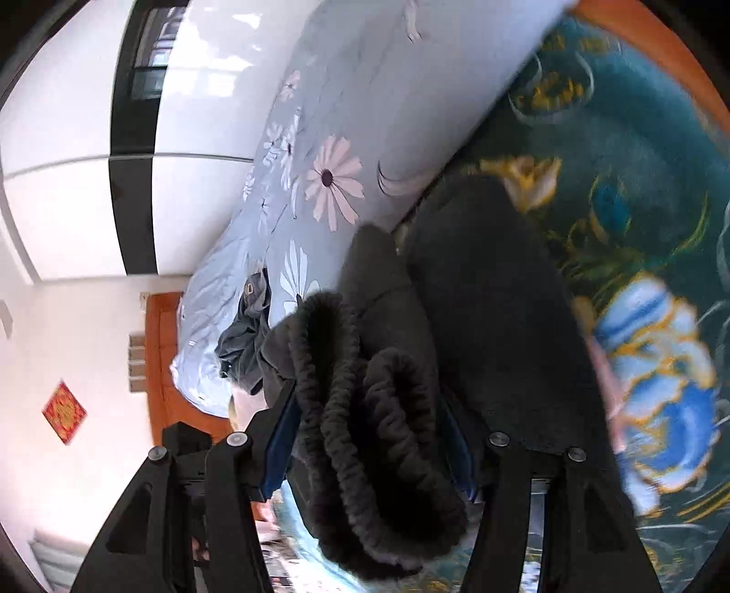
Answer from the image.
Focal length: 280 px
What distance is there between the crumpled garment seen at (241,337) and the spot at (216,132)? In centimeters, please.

About 113.8 cm, straight-line.

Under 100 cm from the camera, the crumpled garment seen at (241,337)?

Yes

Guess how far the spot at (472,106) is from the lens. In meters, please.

0.186 m, roughly.

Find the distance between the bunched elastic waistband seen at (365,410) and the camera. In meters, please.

Roughly 0.095 m.

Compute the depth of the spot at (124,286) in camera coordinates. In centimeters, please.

That's 167.7 cm.

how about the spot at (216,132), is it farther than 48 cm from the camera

Yes

